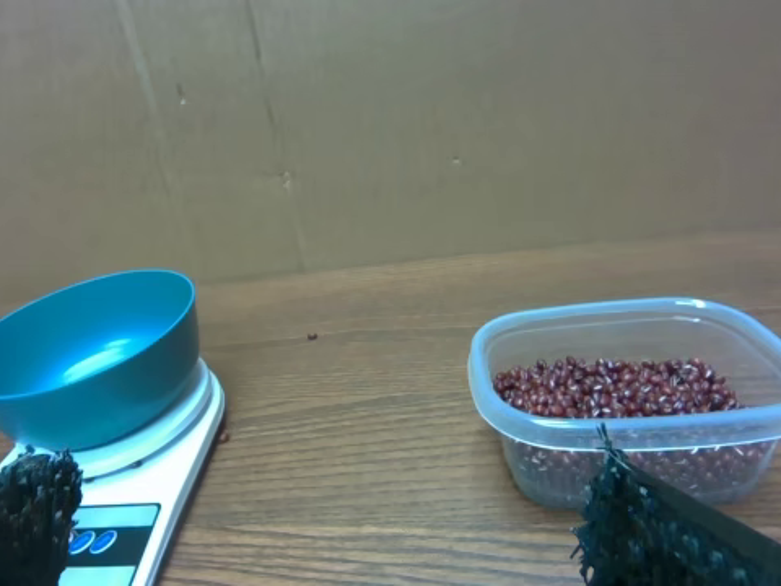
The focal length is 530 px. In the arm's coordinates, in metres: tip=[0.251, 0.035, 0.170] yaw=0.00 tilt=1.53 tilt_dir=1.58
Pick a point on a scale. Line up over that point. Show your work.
Scale: at (140, 471)
Where the gripper would land: below the image
Error right in the image ≈ -0.160 m
Error up in the image ≈ 0.183 m
Image right, in the arm's axes = (cos(yaw), sin(yaw)) = (cos(0.00), sin(0.00)) = (1.000, 0.000)
Image up, in the arm's axes = (-sin(yaw), cos(yaw)) = (0.000, 1.000)
Move = error right · image right + error up · image up = -0.160 · (1.000, 0.000) + 0.183 · (0.000, 1.000) = (-0.160, 0.183) m
New position = tip + move = (0.251, 0.035) + (-0.160, 0.183) = (0.091, 0.218) m
Distance to move = √((-0.160)² + 0.183²) = 0.243 m
Lined up before moving (within 0.02 m)? 0.243 ≥ 0.02, so no
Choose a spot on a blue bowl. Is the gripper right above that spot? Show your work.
Blue bowl: at (98, 375)
Where the gripper would land: below the image
Error right in the image ≈ -0.159 m
Error up in the image ≈ 0.183 m
Image right, in the arm's axes = (cos(yaw), sin(yaw)) = (cos(0.00), sin(0.00)) = (1.000, 0.000)
Image up, in the arm's axes = (-sin(yaw), cos(yaw)) = (0.000, 1.000)
Move = error right · image right + error up · image up = -0.159 · (1.000, 0.000) + 0.183 · (0.000, 1.000) = (-0.159, 0.183) m
New position = tip + move = (0.251, 0.035) + (-0.159, 0.183) = (0.092, 0.218) m
Distance to move = √((-0.159)² + 0.183²) = 0.242 m
Lined up (within 0.02 m)? 0.242 ≥ 0.02, so no
